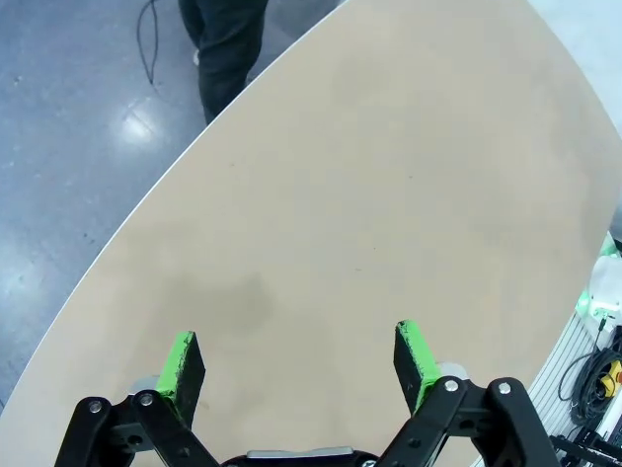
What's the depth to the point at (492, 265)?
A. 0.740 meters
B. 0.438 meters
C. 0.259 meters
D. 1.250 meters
B
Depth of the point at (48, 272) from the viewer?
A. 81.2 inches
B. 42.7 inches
B
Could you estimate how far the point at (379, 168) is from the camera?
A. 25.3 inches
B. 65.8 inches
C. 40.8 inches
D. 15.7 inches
D
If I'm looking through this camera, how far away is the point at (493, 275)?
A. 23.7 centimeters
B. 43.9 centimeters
B
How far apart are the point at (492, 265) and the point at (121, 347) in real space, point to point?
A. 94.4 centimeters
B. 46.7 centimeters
B
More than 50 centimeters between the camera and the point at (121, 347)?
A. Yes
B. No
B
